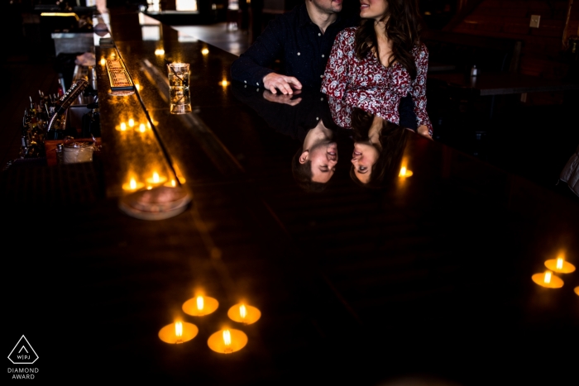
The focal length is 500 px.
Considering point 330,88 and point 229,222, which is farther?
point 330,88

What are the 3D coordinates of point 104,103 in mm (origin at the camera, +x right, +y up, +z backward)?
(-592, 286, -1609)

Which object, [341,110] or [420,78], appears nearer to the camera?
[341,110]

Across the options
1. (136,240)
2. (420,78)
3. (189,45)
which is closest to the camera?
(136,240)

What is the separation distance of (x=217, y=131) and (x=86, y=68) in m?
3.41

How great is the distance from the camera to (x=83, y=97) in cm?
316

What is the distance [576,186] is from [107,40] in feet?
10.4

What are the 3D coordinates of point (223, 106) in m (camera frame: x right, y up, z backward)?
(-0.22, 0.29, -1.67)

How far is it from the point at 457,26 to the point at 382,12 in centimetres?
507

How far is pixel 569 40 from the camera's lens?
4.69 meters

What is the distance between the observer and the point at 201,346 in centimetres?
53

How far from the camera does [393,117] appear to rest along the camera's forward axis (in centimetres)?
232

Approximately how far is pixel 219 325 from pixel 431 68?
15.2 feet

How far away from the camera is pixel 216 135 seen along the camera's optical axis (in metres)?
1.30

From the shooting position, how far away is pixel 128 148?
44.9 inches

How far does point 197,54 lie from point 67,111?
2.61 feet

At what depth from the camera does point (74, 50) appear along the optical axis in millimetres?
5922

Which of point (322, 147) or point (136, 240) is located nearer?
point (136, 240)

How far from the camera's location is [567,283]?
651mm

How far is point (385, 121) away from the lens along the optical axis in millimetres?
1454

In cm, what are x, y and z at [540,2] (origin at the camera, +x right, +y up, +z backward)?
(276, 209, -552)

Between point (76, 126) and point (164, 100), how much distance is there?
1372 mm

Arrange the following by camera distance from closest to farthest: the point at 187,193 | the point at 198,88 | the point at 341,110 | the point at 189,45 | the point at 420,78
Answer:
the point at 187,193
the point at 341,110
the point at 198,88
the point at 420,78
the point at 189,45
